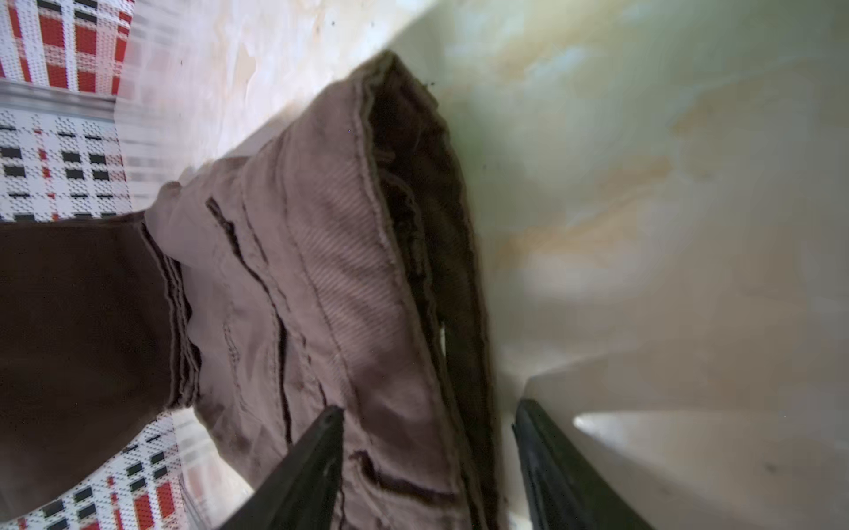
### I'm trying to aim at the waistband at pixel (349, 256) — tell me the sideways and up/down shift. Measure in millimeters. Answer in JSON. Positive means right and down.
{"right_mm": -23, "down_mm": -50}

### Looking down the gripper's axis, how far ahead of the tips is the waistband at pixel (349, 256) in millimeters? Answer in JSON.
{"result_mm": 15}

